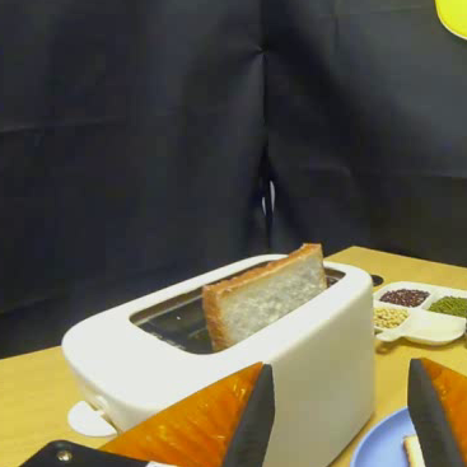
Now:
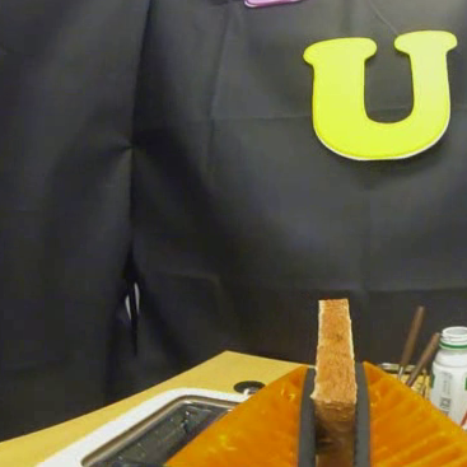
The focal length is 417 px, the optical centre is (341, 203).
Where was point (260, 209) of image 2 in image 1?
[390, 100]
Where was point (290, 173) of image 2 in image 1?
[416, 61]
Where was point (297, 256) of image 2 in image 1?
[426, 142]
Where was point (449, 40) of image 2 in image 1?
out of view
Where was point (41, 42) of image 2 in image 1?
out of view
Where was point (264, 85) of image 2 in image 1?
out of view
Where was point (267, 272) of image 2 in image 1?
[399, 165]
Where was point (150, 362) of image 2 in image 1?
hidden
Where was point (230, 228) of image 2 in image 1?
[362, 121]
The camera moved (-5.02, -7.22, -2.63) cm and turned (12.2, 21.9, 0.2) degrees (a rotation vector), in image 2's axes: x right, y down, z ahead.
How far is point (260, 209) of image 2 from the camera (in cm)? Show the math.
Same point in image 1: (390, 100)
Lens distortion: too large to triangulate
Depth ≈ 82.1 cm
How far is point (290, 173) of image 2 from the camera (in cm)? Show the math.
Same point in image 1: (416, 61)
Lens distortion: too large to triangulate
Depth ≈ 81.8 cm
